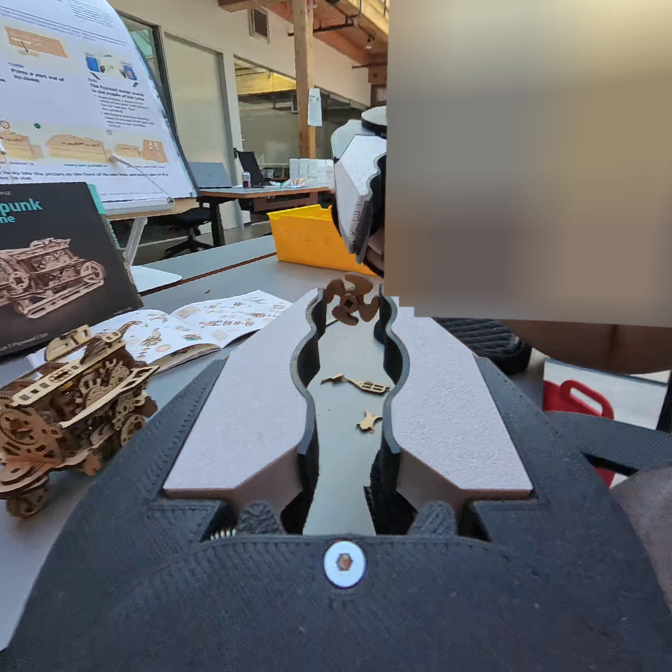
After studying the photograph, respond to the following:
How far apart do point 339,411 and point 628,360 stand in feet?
0.924

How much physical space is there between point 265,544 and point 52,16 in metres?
0.732

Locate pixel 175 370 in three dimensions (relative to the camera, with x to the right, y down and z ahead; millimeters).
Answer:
(-166, 34, 378)

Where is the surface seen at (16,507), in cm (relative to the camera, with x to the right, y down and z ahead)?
(-18.7, 10.0, 22.2)

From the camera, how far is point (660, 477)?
0.861 ft

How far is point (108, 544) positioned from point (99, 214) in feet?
1.675

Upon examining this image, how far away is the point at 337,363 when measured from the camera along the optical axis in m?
0.388

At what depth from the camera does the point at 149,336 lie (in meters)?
0.408

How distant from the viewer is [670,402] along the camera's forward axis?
2.256 ft

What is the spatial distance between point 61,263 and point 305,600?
50.7 cm

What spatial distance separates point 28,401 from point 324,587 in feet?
0.763

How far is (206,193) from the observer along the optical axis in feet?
8.038

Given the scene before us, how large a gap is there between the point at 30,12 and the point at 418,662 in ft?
2.438

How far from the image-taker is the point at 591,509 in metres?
0.059

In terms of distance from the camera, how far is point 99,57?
0.517 metres

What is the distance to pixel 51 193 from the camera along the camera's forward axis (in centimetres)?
41.6

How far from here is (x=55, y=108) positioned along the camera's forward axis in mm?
475

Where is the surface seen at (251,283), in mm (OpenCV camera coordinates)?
(-152, -99, 641)
